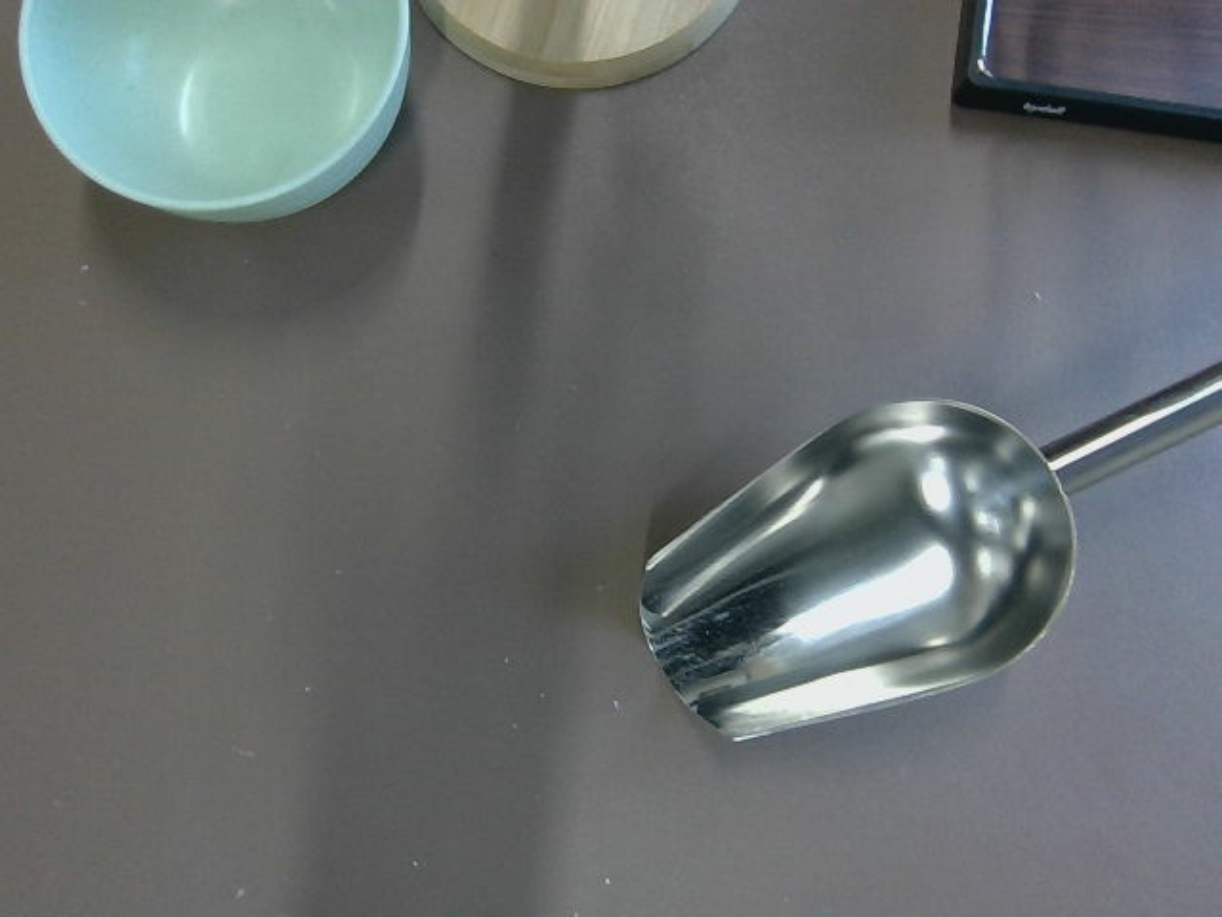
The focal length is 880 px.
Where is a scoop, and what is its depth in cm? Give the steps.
Pixel: (869, 575)
Opposite edges: (906, 401), (980, 678)
Size in the image = √((980 − 906)² + (678 − 401)²) = 287 px
Physical size ≈ 9.4 cm
Depth = focal length × physical size / size in the image = 880 × 9.4 / 287 = 28.8 cm
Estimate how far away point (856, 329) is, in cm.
33.9
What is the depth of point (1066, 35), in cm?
33.9
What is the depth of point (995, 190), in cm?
34.5
